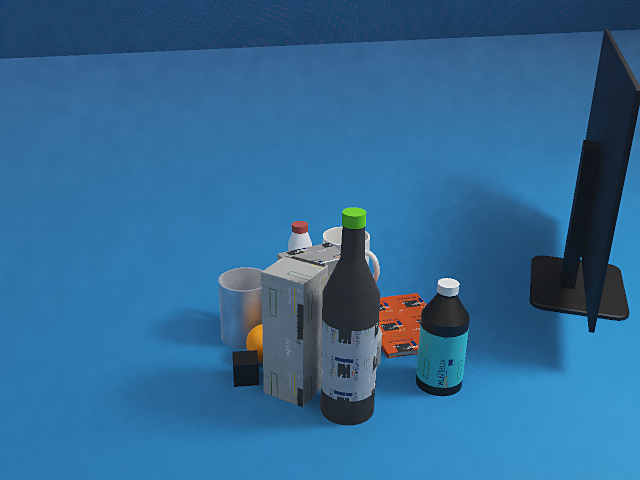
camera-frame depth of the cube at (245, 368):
1.05 metres.
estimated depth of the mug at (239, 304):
1.12 metres.
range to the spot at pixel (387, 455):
0.93 metres.
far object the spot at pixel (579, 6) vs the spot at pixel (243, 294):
The spot at pixel (579, 6).
